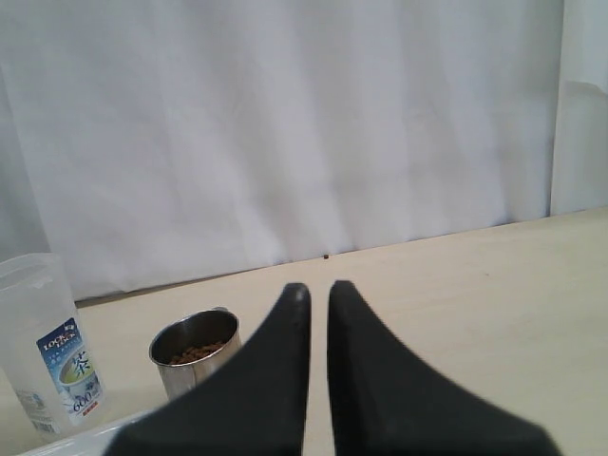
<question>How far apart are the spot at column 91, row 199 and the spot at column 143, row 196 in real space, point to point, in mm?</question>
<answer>75 millimeters.</answer>
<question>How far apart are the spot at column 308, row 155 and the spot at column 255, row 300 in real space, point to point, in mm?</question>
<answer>216 millimeters.</answer>
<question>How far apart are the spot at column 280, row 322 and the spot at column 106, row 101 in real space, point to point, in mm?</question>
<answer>619 millimeters.</answer>
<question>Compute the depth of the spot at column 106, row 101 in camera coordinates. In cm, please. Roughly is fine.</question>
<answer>63 centimeters.</answer>
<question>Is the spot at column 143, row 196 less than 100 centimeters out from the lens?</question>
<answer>Yes.</answer>
